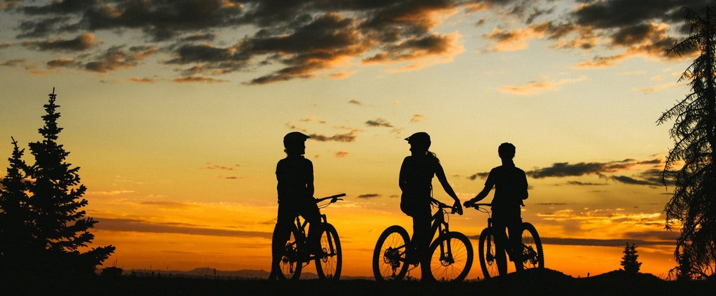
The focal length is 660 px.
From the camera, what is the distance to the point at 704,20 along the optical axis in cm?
3117

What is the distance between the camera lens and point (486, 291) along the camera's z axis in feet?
32.2

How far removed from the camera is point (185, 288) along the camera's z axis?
9.53 metres

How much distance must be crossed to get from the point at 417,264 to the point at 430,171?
165cm

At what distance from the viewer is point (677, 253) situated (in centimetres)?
3272

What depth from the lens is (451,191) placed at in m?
11.4

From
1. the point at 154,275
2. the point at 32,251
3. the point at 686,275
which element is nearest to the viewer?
the point at 154,275

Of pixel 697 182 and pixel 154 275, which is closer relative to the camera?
pixel 154 275

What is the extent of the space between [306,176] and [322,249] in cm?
143

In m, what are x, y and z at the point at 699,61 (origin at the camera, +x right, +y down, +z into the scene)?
(16.09, -4.09, 31.12)

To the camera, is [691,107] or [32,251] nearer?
[691,107]

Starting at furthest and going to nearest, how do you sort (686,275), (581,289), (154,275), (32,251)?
(32,251) > (686,275) > (154,275) > (581,289)

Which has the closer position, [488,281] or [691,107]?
[488,281]

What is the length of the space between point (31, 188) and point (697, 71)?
3826 cm

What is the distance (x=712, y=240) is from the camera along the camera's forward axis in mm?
31375

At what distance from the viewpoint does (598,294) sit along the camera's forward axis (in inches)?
390

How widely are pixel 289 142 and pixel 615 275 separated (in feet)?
27.6

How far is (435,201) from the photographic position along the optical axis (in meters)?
11.4

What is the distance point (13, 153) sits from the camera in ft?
132

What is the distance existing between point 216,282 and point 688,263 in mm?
28682

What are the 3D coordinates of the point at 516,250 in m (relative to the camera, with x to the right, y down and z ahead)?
(2.76, 1.78, 11.48)

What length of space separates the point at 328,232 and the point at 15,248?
34501mm

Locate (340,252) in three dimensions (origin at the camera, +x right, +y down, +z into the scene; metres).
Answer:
(-0.32, 1.92, 12.11)
